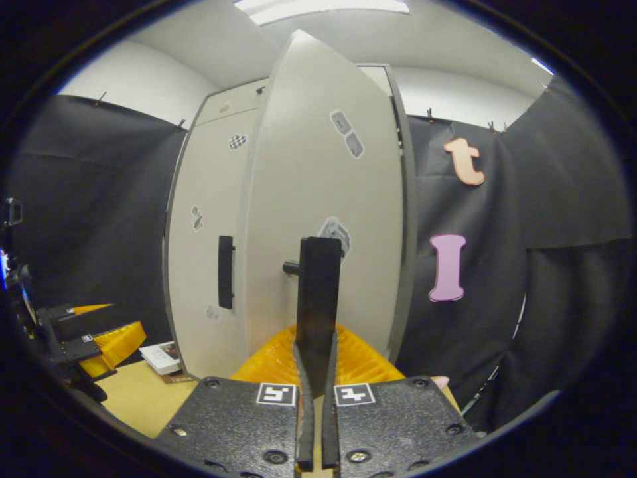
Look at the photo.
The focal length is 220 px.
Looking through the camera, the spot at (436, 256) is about 773 mm away.
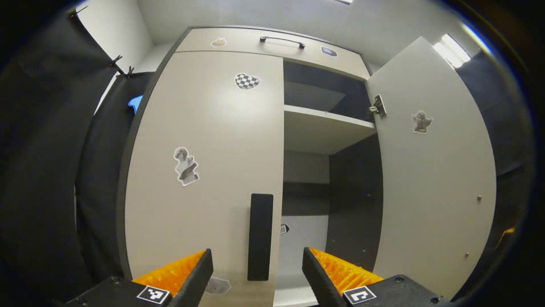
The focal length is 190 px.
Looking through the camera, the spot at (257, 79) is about 333 mm away.
